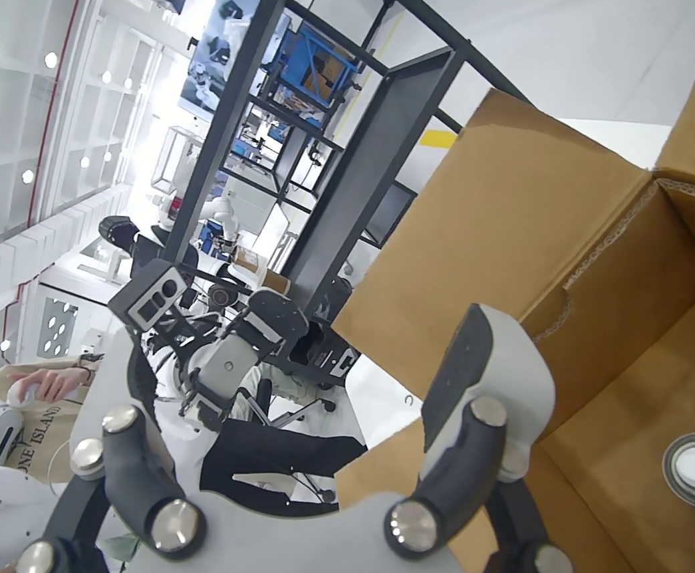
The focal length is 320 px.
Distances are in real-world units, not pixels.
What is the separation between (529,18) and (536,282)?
2.094m

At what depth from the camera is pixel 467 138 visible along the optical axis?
0.803 feet

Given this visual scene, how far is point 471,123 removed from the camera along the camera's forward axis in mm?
244

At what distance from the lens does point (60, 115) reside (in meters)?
3.562

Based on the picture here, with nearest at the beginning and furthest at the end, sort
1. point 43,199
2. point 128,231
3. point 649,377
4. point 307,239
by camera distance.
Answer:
point 649,377 → point 307,239 → point 128,231 → point 43,199

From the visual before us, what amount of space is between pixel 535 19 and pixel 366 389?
6.562ft

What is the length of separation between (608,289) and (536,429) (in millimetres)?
215

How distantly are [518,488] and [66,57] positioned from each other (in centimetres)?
544.9

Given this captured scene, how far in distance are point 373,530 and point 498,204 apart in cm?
23.5

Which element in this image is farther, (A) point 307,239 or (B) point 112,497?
(A) point 307,239

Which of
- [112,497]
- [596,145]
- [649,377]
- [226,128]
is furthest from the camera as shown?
[226,128]

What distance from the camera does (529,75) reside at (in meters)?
1.490

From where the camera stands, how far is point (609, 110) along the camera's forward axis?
3.641 ft

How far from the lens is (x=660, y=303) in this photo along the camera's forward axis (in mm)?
261

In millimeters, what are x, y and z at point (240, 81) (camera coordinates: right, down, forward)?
(-180, -344, 523)

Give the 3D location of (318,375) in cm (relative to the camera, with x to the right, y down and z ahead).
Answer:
(-14.6, 46.0, 157.1)

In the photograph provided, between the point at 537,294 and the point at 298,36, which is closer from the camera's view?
the point at 537,294

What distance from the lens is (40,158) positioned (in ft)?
12.009

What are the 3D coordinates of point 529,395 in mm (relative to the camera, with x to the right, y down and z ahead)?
(43, 27, 79)

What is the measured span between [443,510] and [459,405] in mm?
24

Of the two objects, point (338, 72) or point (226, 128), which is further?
point (338, 72)

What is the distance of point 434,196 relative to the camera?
258 mm

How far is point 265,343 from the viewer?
0.295 m
